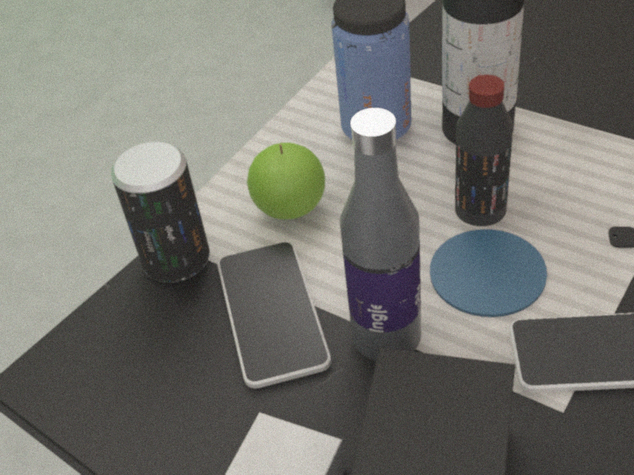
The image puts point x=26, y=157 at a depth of 96.6 in.
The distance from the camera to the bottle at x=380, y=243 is 25.4 in.
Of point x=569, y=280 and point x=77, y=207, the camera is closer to point x=569, y=280.
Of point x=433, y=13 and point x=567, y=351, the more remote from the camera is point x=433, y=13.
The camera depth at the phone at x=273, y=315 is 30.7 in.
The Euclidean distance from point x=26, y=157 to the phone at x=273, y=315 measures 73.4 in.
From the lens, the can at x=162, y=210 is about 30.0 in away.
